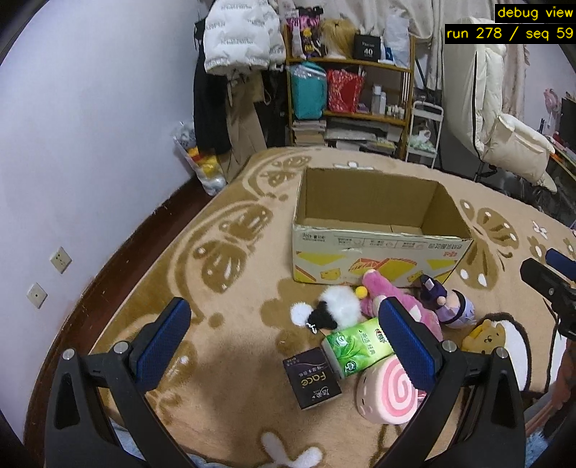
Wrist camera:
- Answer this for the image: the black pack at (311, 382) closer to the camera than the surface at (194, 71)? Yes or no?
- yes
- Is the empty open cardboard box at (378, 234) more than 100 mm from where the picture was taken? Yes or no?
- yes
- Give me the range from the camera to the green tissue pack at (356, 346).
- approx. 217 mm
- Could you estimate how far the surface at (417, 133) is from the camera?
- approx. 1041 mm
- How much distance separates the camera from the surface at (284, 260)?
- approx. 355 mm
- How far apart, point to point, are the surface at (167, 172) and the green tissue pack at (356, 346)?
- approx. 1286 mm
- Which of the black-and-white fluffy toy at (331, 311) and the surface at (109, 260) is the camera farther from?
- the surface at (109, 260)
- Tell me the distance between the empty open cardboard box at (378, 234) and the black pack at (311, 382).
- approx. 176 mm
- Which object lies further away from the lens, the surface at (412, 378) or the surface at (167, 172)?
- the surface at (167, 172)
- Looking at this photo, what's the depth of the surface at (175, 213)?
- approx. 1240 mm
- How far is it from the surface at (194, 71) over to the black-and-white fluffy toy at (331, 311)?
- approx. 1465 mm
